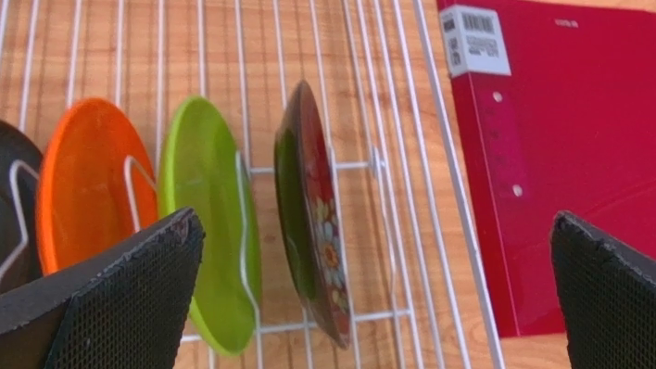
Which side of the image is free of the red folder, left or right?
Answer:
left
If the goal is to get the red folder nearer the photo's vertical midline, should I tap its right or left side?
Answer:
right
